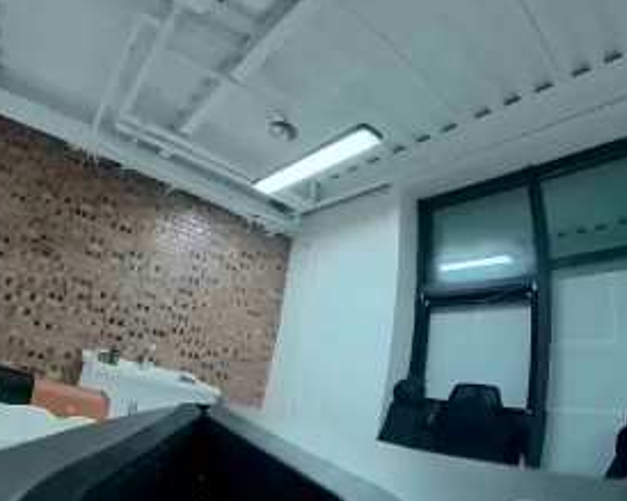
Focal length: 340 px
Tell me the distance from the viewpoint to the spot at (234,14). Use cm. 174.9 centimeters
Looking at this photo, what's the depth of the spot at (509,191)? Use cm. 271.2 centimeters
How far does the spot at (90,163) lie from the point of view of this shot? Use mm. 2409 millimeters
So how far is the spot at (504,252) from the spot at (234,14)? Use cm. 244.7 centimeters
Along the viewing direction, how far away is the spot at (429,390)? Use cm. 261.8 centimeters
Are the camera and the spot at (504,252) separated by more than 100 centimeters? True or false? True
